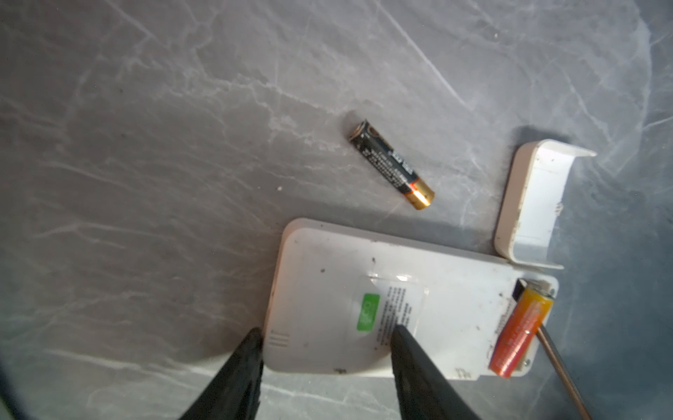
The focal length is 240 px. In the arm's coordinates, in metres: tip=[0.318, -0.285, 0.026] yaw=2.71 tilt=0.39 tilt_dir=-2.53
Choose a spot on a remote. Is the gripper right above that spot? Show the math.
Remote: at (364, 291)
Spot straight below the gripper: (325, 342)
Error right in the image ~ 0.013 m
Error up in the image ~ 0.022 m
Image right, in the arm's axes = (cos(yaw), sin(yaw)) = (cos(2.71), sin(2.71)) = (-0.908, 0.418)
Image up, in the arm's axes = (-sin(yaw), cos(yaw)) = (-0.418, -0.908)
Move = error right * image right + error up * image up = 0.013 * (-0.908, 0.418) + 0.022 * (-0.418, -0.908) = (-0.021, -0.015) m
Goal = tip + move = (0.318, -0.285) + (-0.021, -0.015) = (0.297, -0.300) m
Distance to move = sqrt((-0.021)**2 + (-0.015)**2) = 0.026 m
Lined up (within 0.02 m)? 0.026 >= 0.02, so no
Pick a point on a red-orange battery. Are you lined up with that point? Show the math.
Red-orange battery: at (521, 331)
Spot straight below the gripper: (325, 342)
Error right in the image ~ 0.089 m
Error up in the image ~ -0.004 m
Image right, in the arm's axes = (cos(yaw), sin(yaw)) = (cos(2.71), sin(2.71)) = (-0.908, 0.418)
Image up, in the arm's axes = (-sin(yaw), cos(yaw)) = (-0.418, -0.908)
Move = error right * image right + error up * image up = 0.089 * (-0.908, 0.418) + (-0.004) * (-0.418, -0.908) = (-0.079, 0.041) m
Goal = tip + move = (0.318, -0.285) + (-0.079, 0.041) = (0.239, -0.244) m
Distance to move = sqrt((-0.079)**2 + 0.041**2) = 0.089 m
Lined up (within 0.02 m)? 0.089 >= 0.02, so no
